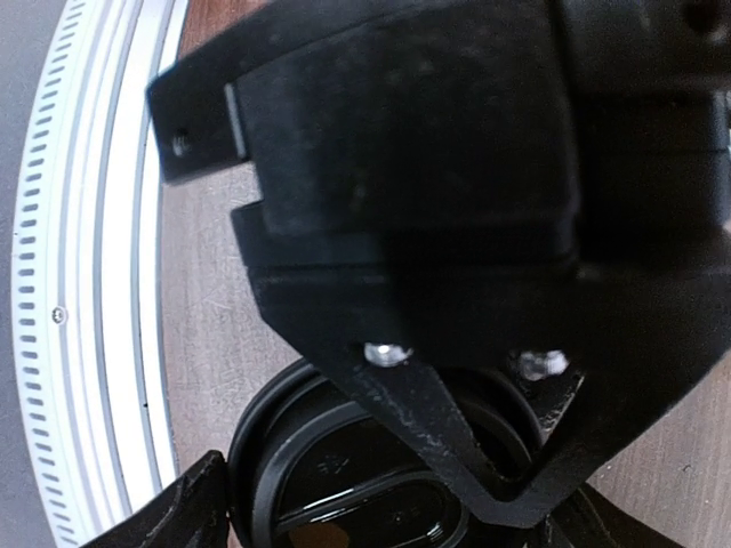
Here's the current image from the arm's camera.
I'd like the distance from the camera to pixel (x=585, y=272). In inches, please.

1.3 inches

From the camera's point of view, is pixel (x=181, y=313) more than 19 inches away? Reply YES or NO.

NO

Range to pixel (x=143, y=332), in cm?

19.5 centimetres

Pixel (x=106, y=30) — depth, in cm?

20.4 centimetres

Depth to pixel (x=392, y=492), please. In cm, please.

9.2 centimetres

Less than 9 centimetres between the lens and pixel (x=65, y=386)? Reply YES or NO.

NO

